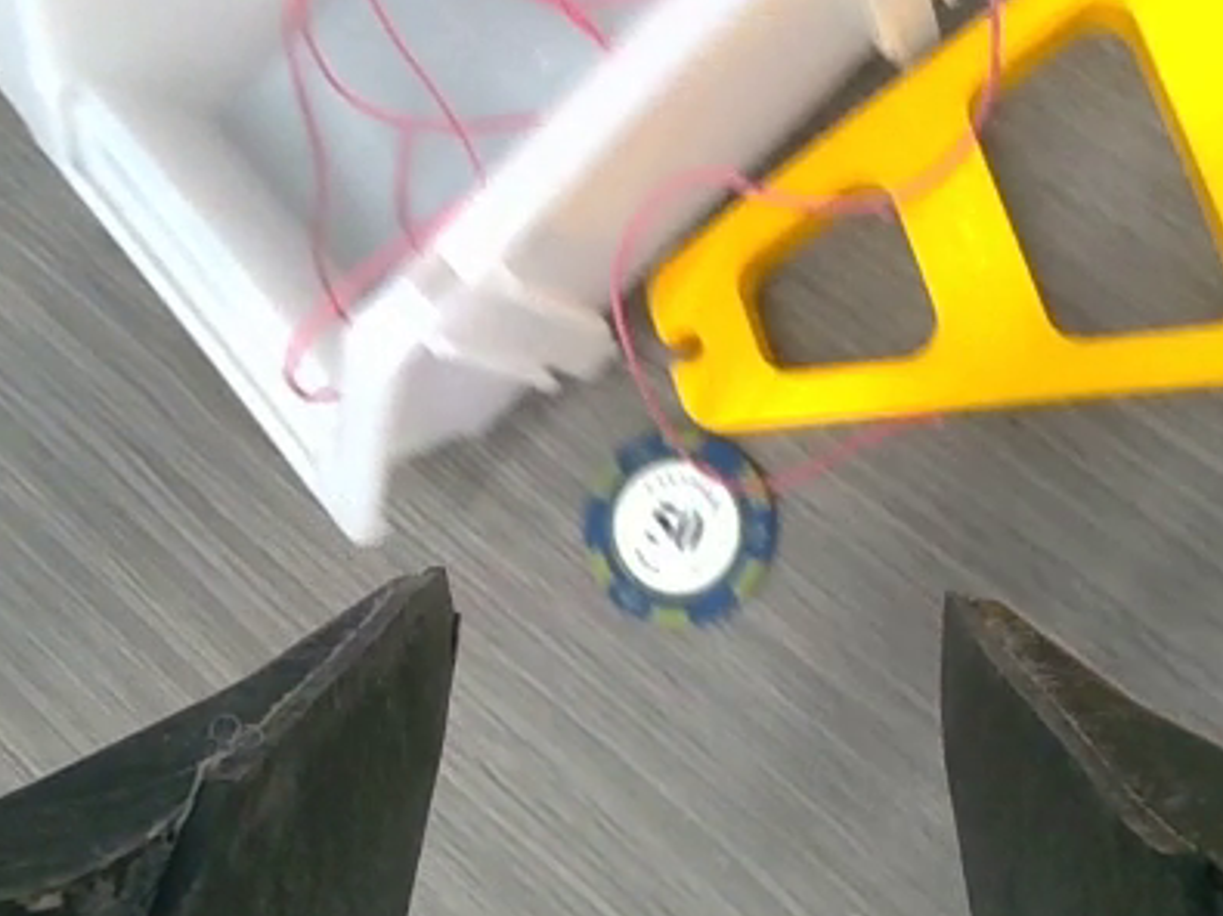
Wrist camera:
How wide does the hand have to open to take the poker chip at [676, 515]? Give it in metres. 0.040 metres
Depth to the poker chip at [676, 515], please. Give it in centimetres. 27.3 centimetres
